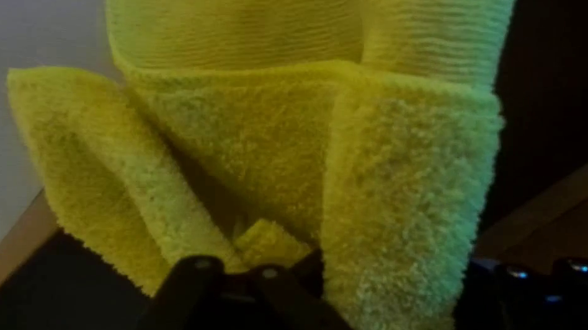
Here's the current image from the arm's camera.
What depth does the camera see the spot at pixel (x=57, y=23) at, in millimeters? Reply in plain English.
Around 408 millimeters.
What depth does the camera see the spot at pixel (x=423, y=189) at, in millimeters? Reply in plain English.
Around 126 millimeters.
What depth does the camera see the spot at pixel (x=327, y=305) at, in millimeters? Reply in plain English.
Around 99 millimeters.
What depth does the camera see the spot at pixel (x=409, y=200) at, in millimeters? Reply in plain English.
Around 127 millimeters.
